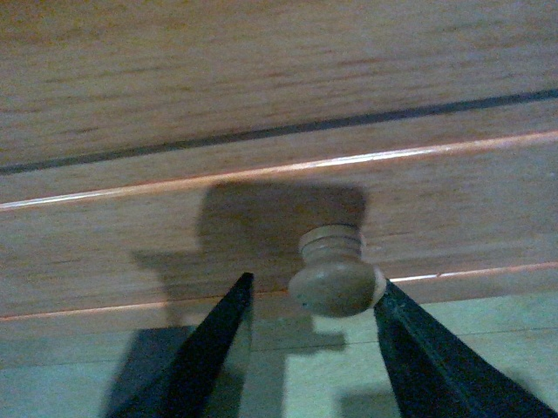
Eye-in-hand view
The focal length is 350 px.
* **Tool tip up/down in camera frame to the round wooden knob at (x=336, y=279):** up
